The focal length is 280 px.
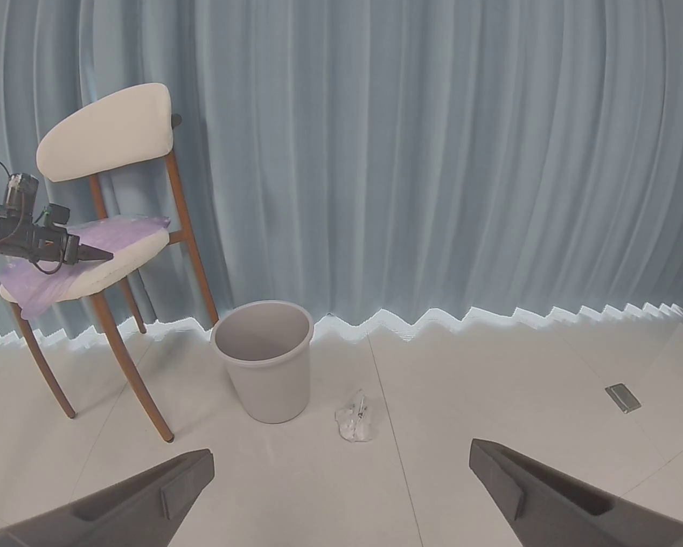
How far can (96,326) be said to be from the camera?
85.2cm

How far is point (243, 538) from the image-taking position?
1.207 feet

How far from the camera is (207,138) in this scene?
65.7cm

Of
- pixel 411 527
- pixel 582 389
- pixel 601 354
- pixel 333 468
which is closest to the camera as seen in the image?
pixel 411 527

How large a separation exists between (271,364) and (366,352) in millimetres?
434

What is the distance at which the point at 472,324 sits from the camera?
100.7 centimetres

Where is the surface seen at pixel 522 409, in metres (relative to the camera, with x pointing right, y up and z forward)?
(0.517, -0.369, 0.637)

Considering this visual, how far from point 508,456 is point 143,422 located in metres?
0.857

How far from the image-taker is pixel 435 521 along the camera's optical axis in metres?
0.401

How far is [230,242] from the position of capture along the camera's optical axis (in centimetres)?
79.0

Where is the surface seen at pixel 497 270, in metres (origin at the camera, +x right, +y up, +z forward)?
(0.568, 0.024, 0.941)

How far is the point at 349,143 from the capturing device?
0.706 metres

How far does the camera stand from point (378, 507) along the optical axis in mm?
435

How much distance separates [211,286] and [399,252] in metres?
0.623

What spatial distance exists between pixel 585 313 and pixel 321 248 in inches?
50.44

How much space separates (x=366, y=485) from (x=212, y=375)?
21.56 inches

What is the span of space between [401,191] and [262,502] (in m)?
0.863

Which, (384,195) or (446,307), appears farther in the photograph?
(446,307)

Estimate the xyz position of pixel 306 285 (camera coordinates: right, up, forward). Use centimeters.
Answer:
(-10.9, -3.7, 85.7)

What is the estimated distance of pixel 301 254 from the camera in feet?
2.646

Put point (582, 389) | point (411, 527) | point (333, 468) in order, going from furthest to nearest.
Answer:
1. point (582, 389)
2. point (333, 468)
3. point (411, 527)

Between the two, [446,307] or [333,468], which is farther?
[446,307]
